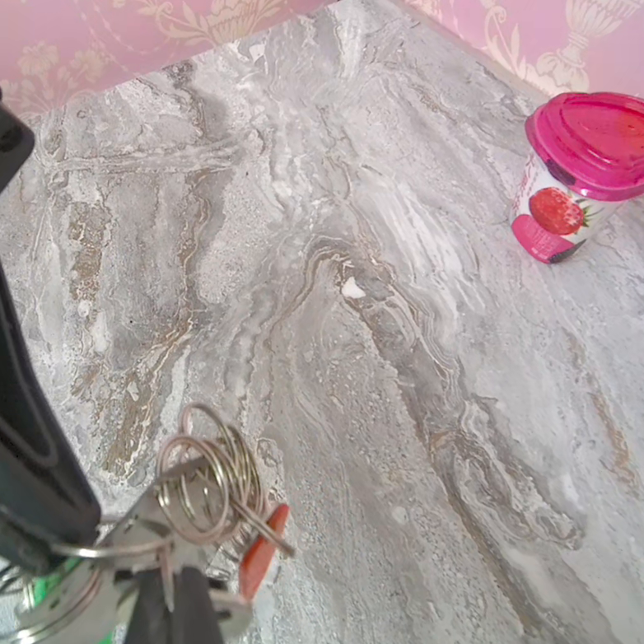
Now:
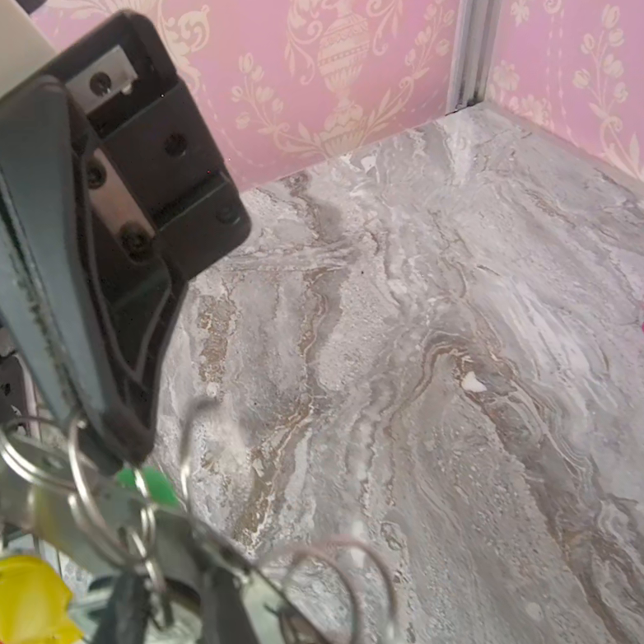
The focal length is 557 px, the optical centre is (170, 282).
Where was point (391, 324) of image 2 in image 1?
[275, 229]
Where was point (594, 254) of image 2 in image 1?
[472, 151]
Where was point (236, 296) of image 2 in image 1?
[112, 203]
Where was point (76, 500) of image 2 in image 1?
moved
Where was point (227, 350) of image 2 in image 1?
[101, 263]
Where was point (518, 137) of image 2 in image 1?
[407, 27]
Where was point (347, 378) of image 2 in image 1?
[228, 289]
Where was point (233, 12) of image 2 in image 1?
out of view
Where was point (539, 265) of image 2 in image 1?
[421, 164]
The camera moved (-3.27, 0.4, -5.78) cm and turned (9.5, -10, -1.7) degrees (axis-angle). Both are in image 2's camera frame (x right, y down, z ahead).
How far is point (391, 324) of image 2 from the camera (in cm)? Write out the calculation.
In image 1: (275, 229)
Lens distortion: small
Without the rotation = (275, 229) rotated by (-9.5, 10, 1.7) degrees = (380, 326)
Shift in x = 380 − 391 = -11 px
Pixels from centre = 380 − 170 = 210 px
Depth = (focal length × move right − pixels from centre × move ahead) ÷ shift = (557 × (-3.27) − 210 × (-5.78)) ÷ (-11) = (-1821.39 − (-1213.8)) ÷ (-11) = -607.59 ÷ (-11) = 55.2 cm
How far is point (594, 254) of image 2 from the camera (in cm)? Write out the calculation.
In image 1: (472, 151)
Lens distortion: small, but non-square pixels can throw off triangulation
Depth by eye ≈ 57.3 cm
